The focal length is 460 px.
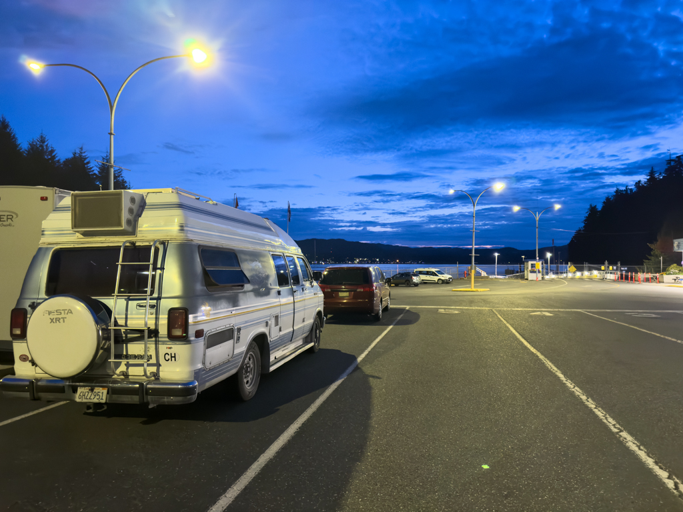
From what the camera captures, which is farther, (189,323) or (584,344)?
(584,344)

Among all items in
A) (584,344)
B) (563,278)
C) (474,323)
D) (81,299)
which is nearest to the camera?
(81,299)

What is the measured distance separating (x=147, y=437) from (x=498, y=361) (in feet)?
19.6

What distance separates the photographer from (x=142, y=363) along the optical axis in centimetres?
451

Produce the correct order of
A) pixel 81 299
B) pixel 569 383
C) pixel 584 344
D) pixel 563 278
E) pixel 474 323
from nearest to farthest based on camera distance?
pixel 81 299 < pixel 569 383 < pixel 584 344 < pixel 474 323 < pixel 563 278

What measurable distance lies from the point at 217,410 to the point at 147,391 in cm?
127

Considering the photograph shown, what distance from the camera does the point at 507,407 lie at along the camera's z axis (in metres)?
5.57

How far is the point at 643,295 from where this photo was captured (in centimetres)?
2706

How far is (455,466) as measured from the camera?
390cm

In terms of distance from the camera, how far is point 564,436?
15.0ft

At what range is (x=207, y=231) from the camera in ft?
16.9

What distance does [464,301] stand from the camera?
2159cm

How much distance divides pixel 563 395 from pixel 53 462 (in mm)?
5875

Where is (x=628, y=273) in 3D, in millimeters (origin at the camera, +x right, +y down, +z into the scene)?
(34635, 2132, 54938)

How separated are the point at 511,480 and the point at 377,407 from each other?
82.5 inches

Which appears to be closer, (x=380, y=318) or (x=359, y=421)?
(x=359, y=421)

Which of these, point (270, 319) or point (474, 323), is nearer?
point (270, 319)

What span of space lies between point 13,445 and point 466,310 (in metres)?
15.2

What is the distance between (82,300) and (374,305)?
381 inches

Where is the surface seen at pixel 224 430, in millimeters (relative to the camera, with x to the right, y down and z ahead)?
(-1229, 1831, 4781)

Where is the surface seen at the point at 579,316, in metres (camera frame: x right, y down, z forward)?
(8.13, 2.06, 15.58)

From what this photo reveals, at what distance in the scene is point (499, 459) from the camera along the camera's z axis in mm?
4047

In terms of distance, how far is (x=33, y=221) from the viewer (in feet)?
24.2
